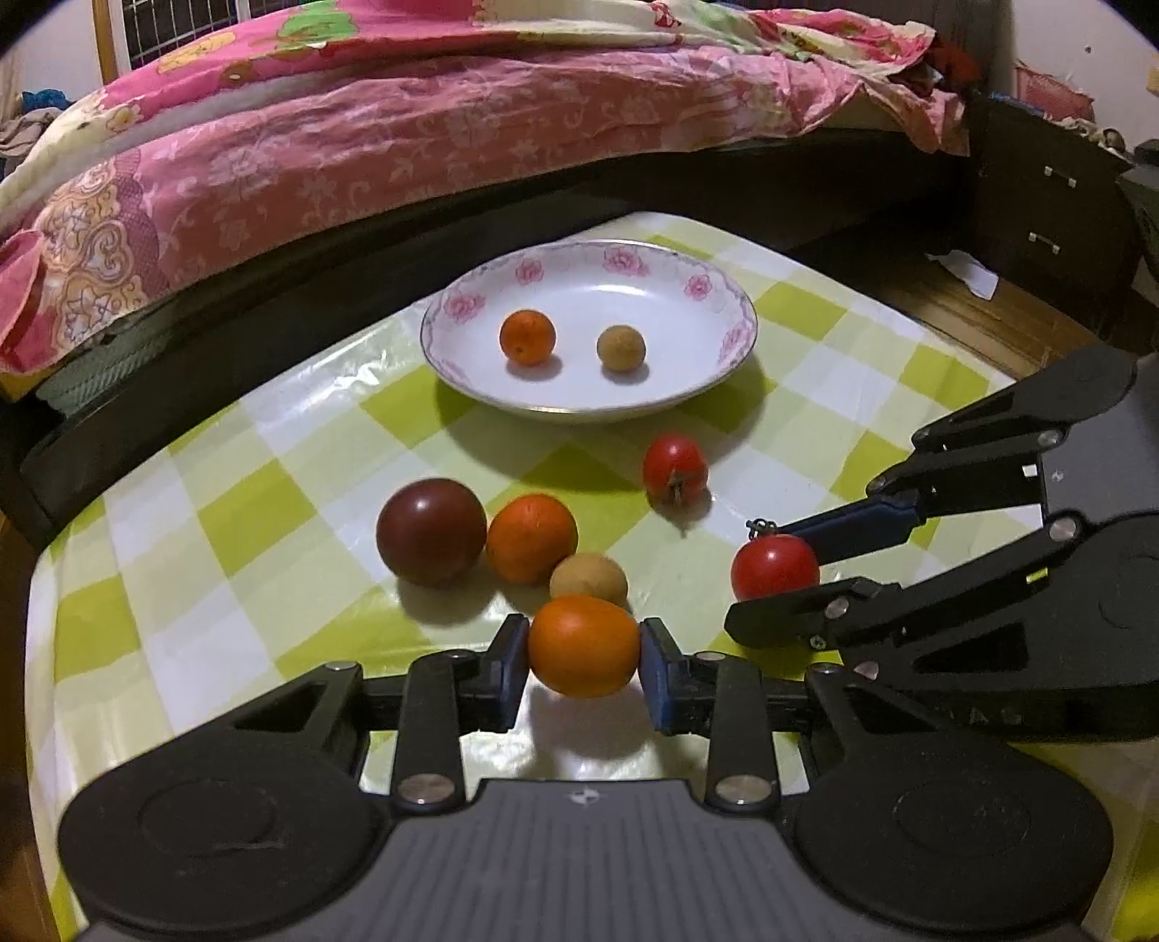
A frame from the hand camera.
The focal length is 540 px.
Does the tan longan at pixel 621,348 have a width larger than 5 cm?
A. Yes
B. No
B

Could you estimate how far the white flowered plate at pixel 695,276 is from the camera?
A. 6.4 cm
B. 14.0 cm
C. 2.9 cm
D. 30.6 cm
D

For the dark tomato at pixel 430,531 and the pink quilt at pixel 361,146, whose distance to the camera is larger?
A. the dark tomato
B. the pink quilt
B

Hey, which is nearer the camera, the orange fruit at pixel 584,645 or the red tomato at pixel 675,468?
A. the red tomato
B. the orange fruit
B

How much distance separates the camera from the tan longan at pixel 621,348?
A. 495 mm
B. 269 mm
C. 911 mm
B

